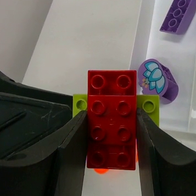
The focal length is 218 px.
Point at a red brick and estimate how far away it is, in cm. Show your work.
Position in the image: (111, 120)
Endpoints: (111, 70), (111, 168)
Span in pixels = 168 - 70 = 98 px
Actual span ≈ 6.2 cm
Distance from the camera = focal length × actual span / span in pixels = 218 × 6.2 / 98 = 13.8 cm
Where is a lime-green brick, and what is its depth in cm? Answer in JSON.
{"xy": [149, 105], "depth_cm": 15.2}
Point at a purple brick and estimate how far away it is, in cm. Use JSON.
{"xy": [178, 12], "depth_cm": 31.9}
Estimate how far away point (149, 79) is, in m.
0.30
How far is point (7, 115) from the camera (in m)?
0.16
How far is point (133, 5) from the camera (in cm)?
42.4
